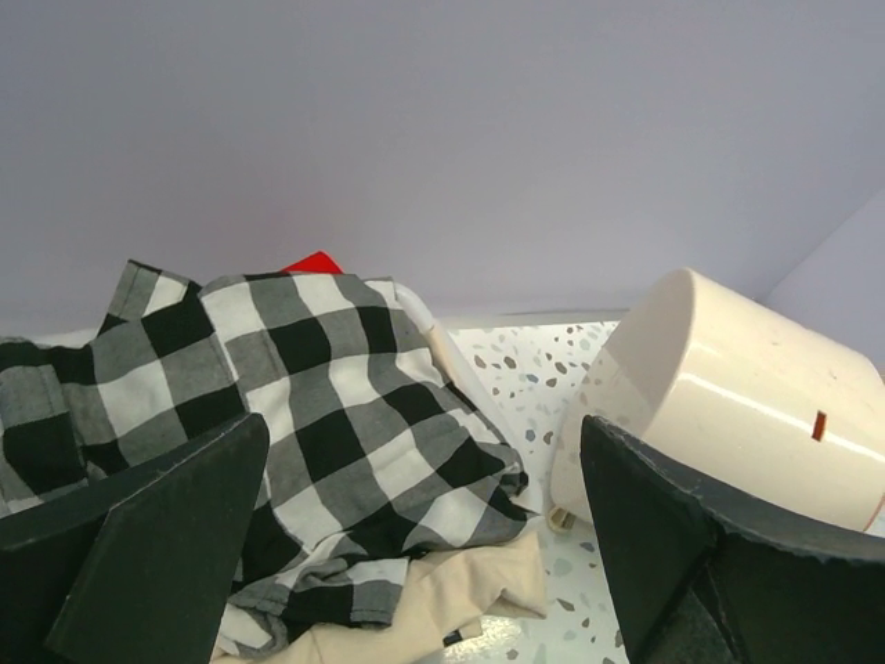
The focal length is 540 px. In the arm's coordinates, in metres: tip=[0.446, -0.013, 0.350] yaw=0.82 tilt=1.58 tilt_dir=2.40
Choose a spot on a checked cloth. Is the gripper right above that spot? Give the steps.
Checked cloth: at (389, 471)
Going straight down, the gripper lands at: (316, 627)
Offset right in the image ≈ 0.035 m
Offset up in the image ≈ 0.104 m
Image right, in the arm's axes = (cos(yaw), sin(yaw)) = (cos(0.82), sin(0.82)) = (0.682, 0.731)
Image up, in the arm's axes = (-sin(yaw), cos(yaw)) = (-0.731, 0.682)
Move = offset right × image right + offset up × image up = 0.035 × (0.682, 0.731) + 0.104 × (-0.731, 0.682) = (-0.052, 0.097) m
New position = tip + move = (0.446, -0.013) + (-0.052, 0.097) = (0.394, 0.084) m
Length of the move = √((-0.052)² + 0.097²) = 0.110 m
Lined up (within 0.02 m)? 0.110 ≥ 0.02, so no
